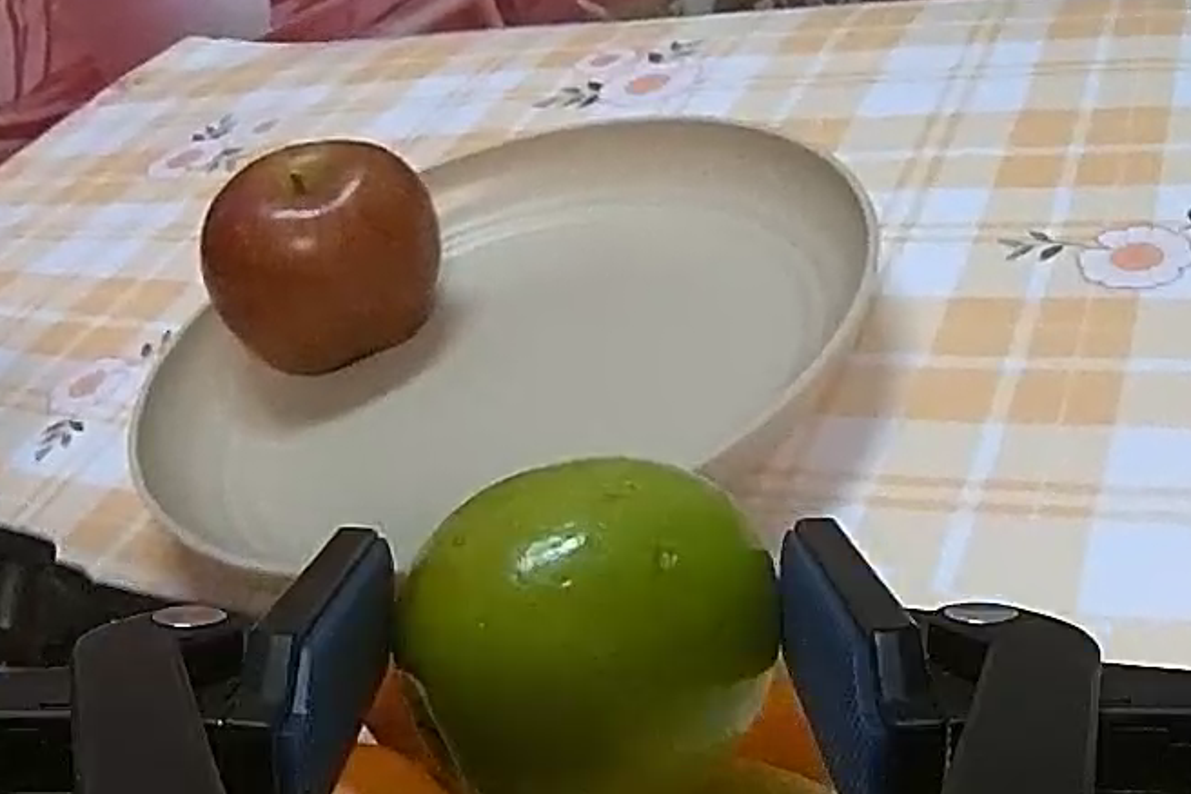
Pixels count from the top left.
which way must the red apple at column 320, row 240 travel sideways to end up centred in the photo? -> Right.
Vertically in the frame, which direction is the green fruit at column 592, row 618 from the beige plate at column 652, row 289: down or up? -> Down.
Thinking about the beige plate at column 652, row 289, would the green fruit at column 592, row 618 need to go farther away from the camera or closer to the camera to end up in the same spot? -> Farther.
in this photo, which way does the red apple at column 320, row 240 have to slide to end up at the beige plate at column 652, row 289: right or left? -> Right.
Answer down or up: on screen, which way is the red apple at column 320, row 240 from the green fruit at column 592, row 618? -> Up.
